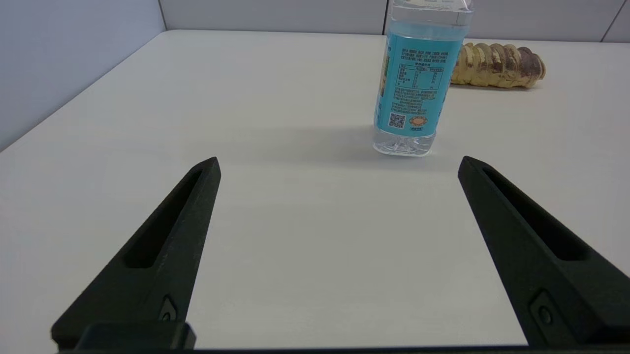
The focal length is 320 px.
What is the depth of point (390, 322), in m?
0.180
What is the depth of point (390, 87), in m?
0.262
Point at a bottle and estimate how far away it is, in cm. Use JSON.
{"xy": [429, 22], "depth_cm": 22.3}
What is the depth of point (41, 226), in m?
0.225
